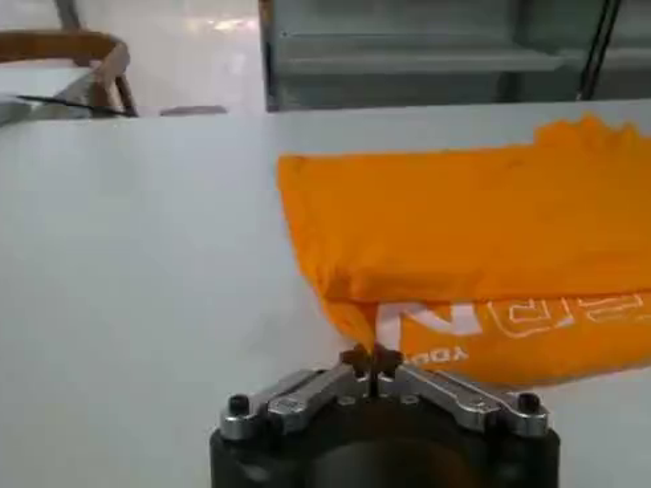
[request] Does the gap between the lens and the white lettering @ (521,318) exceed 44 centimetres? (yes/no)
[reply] no
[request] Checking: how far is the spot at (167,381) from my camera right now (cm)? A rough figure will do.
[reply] 23 centimetres
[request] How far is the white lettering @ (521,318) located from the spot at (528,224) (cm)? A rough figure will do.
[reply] 11 centimetres
